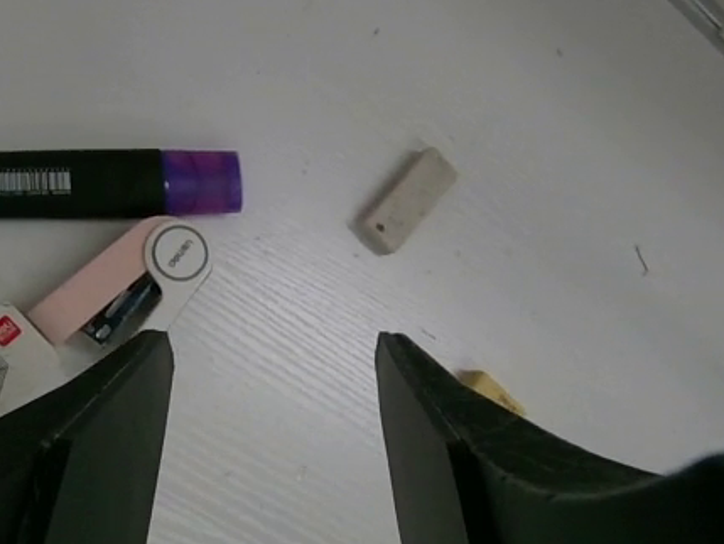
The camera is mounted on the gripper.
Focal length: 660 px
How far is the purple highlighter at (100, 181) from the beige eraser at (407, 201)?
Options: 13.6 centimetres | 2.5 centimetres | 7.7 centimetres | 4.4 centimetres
13.6 centimetres
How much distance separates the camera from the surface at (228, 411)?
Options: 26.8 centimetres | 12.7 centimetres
26.8 centimetres
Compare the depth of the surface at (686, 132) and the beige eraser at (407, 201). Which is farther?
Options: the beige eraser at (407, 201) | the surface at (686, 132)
the surface at (686, 132)
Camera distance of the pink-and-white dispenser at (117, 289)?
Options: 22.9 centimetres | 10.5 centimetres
22.9 centimetres
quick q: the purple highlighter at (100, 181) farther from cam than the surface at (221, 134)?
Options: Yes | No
No
